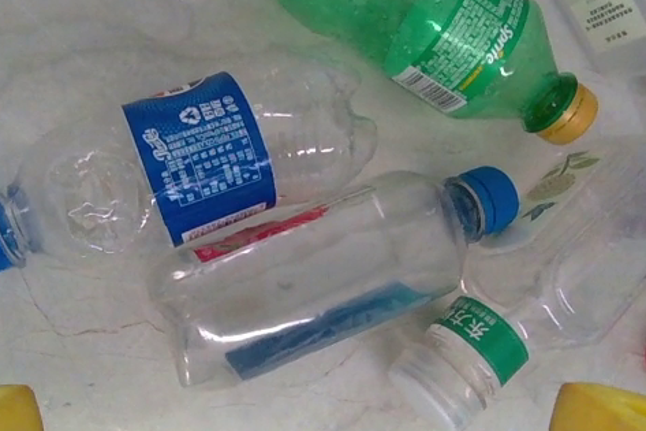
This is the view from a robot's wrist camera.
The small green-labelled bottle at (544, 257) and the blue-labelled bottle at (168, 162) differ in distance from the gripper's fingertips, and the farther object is the small green-labelled bottle.
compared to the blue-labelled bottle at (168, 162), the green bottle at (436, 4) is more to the right in this shot.
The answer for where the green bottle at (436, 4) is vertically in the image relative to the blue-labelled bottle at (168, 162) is up.
